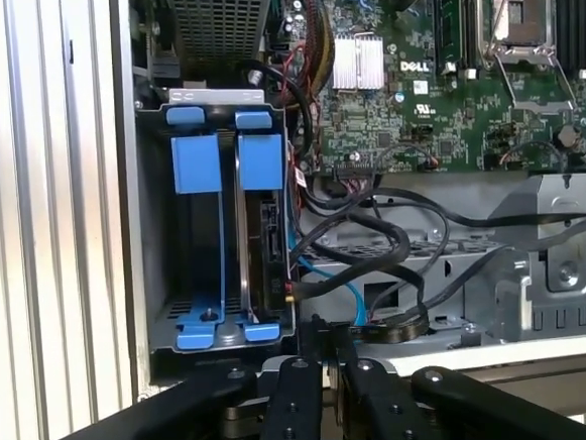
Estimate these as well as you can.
The direct distance between the disk @ 267,243 and point 363,391 works out to 0.11 m.
A string stretched from point 48,73 to point 300,101 would measure 0.21 m.
From the viewpoint, point 300,101 is farther than point 170,73 by approximately 0.07 m.
In camera coordinates, the disk @ 267,243 has a depth of 0.20 m.
Measured from the camera, the farther of point 363,391 and point 39,150 is point 39,150.
The distance from the camera to point 50,377 is 0.32 m.
